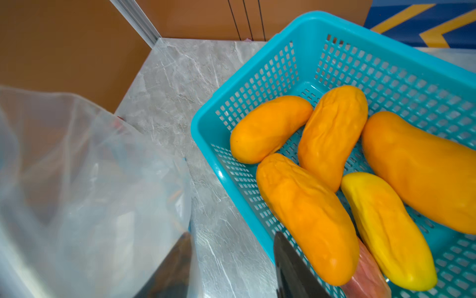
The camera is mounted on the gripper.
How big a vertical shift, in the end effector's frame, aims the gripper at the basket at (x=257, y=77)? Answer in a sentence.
Viewed through the wrist-mounted camera, the basket at (x=257, y=77) is displaced vertically from the gripper's boresight by 58 millimetres up.
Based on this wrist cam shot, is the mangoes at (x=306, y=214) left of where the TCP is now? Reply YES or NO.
NO
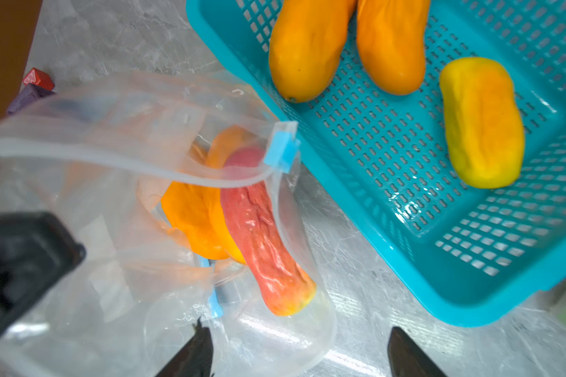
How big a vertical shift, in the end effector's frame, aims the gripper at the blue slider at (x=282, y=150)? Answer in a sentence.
Viewed through the wrist-mounted camera, the blue slider at (x=282, y=150) is displaced vertically from the gripper's boresight by 64 millimetres up.
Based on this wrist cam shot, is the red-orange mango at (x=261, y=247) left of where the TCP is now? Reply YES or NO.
YES
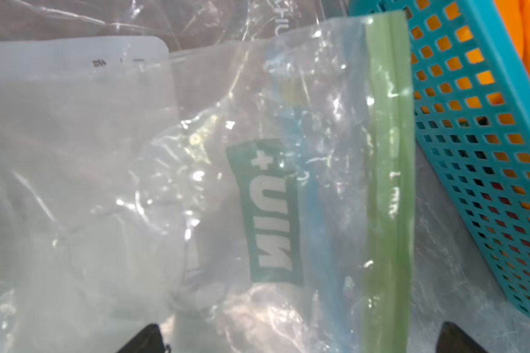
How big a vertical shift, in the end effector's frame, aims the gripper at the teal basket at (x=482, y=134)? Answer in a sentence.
Viewed through the wrist-mounted camera, the teal basket at (x=482, y=134) is displaced vertically from the gripper's boresight by 36 millimetres up.
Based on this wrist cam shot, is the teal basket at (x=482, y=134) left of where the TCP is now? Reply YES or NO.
NO
